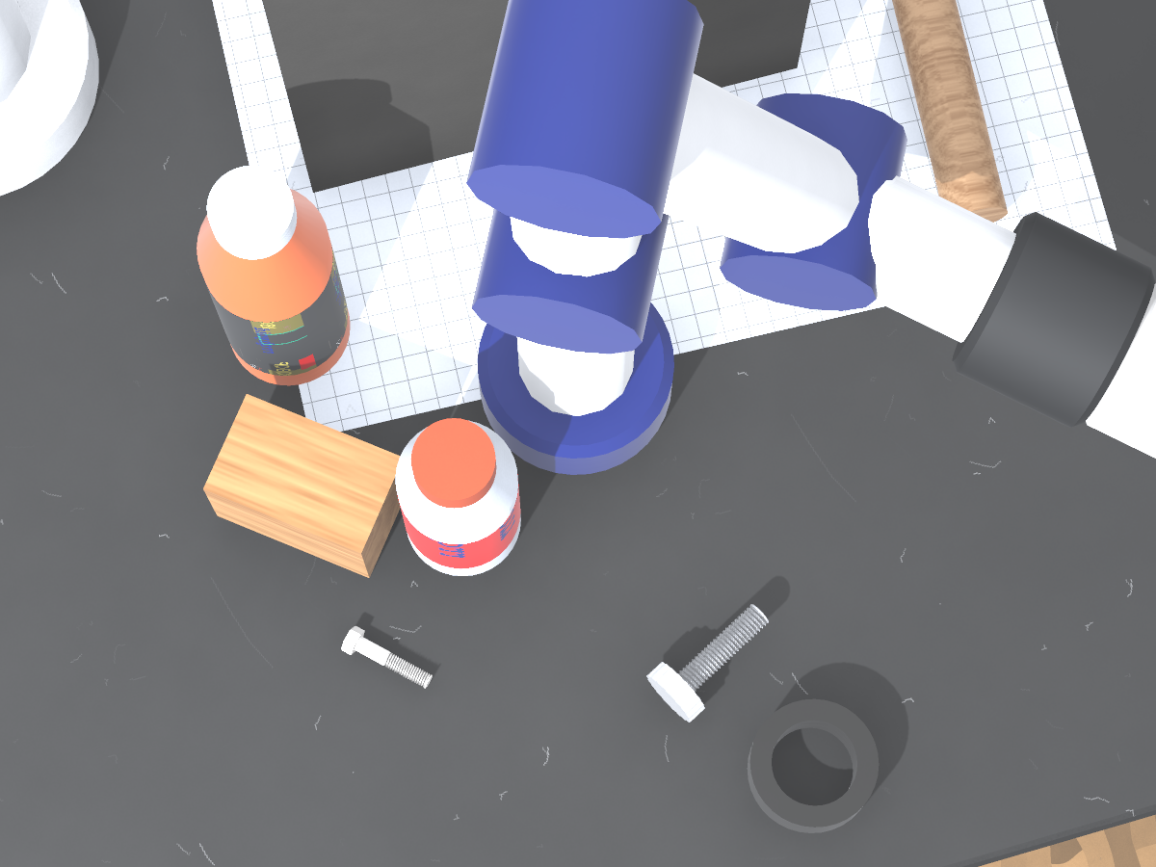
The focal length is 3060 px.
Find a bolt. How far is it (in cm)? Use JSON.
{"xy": [704, 665], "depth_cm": 115.4}
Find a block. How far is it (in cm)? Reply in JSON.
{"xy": [305, 486], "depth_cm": 113.8}
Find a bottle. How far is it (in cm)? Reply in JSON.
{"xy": [273, 277], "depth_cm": 108.0}
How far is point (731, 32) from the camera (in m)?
1.168
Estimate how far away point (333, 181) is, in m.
1.209
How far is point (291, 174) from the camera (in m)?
1.217
